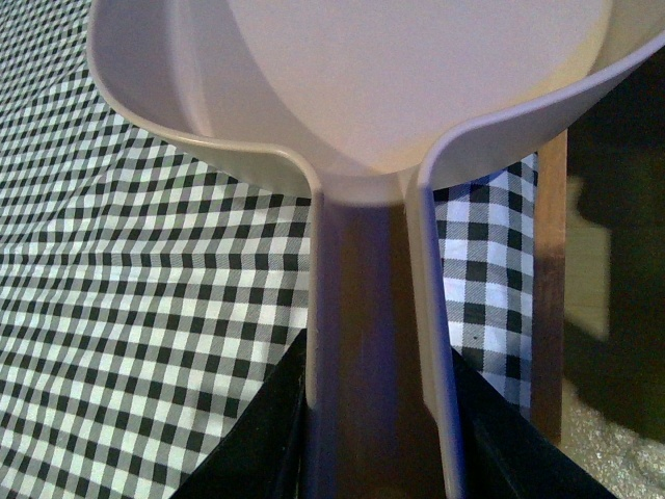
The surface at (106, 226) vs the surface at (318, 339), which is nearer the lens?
The surface at (318, 339)
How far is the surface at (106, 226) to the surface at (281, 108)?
18.7 cm
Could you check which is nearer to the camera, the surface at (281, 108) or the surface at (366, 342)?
The surface at (366, 342)
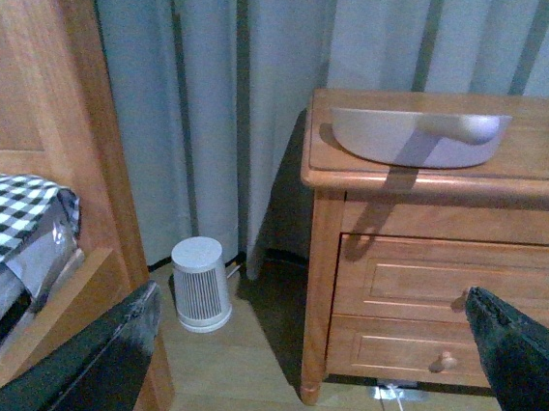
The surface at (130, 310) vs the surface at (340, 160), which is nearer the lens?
The surface at (130, 310)
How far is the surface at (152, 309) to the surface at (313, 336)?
55.3 cm
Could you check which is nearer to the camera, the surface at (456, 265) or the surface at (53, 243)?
The surface at (53, 243)
